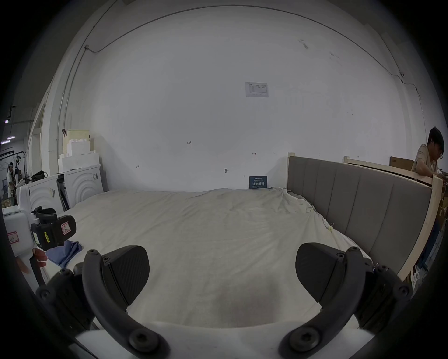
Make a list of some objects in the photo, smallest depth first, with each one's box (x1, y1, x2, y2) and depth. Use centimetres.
beige bed sheet: [66, 188, 356, 328]; 41.4 cm
white paper notice: [245, 83, 269, 97]; 106.7 cm
dark blue sign: [249, 176, 267, 189]; 125.4 cm

